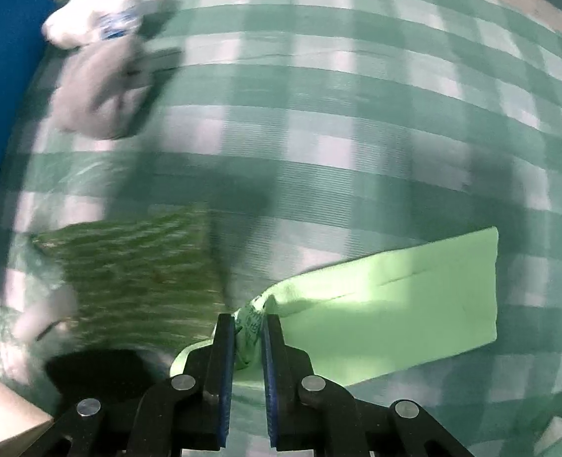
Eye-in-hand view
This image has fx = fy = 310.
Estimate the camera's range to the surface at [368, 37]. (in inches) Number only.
6.4
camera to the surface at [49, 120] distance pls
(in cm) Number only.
17.4
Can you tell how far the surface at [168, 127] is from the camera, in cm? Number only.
16.5
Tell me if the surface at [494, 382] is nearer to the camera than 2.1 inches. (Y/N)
N
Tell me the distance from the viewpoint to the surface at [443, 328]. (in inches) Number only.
5.4
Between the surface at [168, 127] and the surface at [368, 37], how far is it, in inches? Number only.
5.4
